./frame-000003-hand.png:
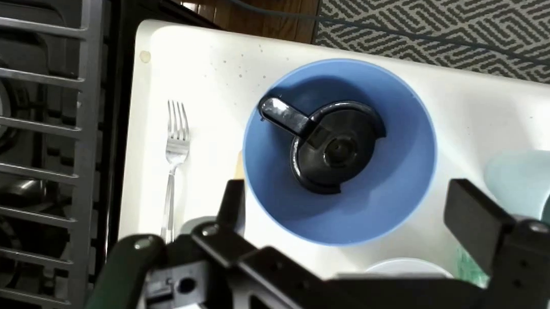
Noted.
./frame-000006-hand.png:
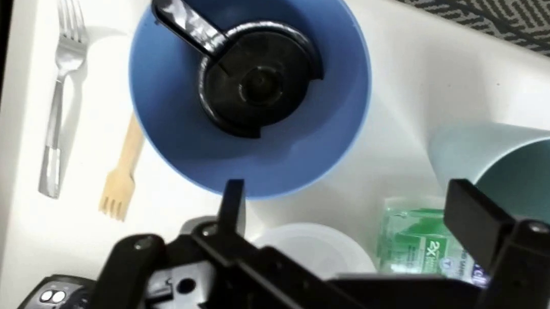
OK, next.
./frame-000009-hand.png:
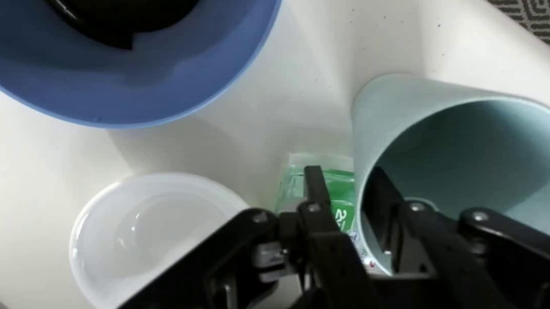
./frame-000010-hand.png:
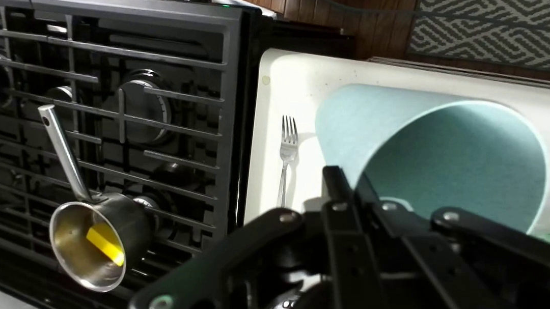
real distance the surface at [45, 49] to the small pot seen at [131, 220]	34 centimetres.
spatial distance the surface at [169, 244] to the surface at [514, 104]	56 centimetres.
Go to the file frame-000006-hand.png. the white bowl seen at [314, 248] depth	35 centimetres.
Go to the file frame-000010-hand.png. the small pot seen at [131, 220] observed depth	60 centimetres.
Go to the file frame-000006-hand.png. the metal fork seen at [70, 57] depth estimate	34 centimetres.
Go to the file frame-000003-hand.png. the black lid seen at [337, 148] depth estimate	37 centimetres.
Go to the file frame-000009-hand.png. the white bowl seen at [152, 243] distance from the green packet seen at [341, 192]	15 centimetres.
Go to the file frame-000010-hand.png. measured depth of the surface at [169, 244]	66 centimetres.
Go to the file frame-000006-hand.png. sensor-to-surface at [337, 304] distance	8 centimetres.
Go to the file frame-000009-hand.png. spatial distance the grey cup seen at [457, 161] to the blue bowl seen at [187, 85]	17 centimetres.
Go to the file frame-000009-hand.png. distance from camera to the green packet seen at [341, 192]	25 centimetres.
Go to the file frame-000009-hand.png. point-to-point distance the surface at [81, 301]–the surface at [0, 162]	13 centimetres.
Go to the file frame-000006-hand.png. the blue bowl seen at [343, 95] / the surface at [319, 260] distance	16 centimetres.
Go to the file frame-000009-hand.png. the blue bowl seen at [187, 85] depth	22 centimetres.
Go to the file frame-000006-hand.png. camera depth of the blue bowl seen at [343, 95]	29 centimetres.
